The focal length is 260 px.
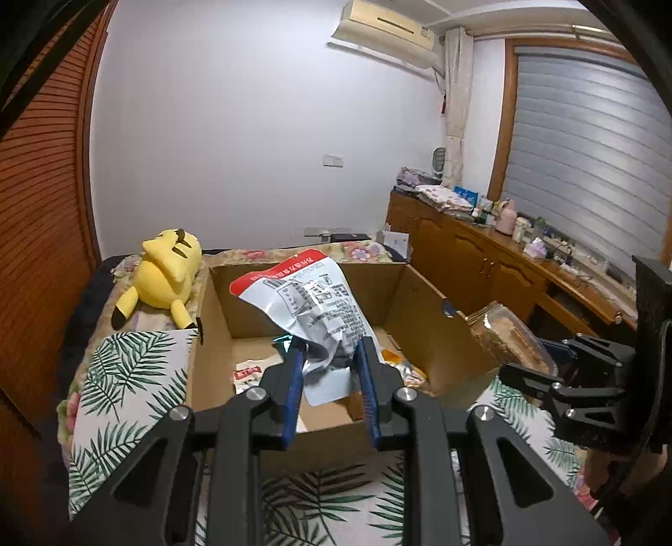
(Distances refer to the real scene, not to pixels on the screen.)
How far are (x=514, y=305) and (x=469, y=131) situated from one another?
1466 mm

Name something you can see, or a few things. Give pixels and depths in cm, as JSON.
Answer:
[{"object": "cardboard box", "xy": [424, 336], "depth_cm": 35.5}]

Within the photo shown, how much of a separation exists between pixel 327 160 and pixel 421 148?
36.82 inches

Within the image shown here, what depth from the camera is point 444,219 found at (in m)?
1.658

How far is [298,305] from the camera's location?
11.9 cm

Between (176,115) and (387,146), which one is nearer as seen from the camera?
(176,115)

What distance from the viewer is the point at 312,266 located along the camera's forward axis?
144 mm

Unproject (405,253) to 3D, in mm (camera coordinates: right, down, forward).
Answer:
(593, -209, 2061)

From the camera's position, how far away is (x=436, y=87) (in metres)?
1.775

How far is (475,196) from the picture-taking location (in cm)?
170.2

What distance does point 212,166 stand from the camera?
1.579 meters

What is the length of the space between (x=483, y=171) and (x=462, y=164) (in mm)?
211

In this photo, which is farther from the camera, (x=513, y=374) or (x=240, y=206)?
(x=240, y=206)

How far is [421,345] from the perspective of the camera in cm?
36.0

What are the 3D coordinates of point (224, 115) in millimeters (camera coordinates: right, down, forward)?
(-756, -1136, 1415)

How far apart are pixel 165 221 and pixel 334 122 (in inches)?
59.16

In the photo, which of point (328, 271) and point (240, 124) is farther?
point (240, 124)

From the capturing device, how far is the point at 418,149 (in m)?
2.069
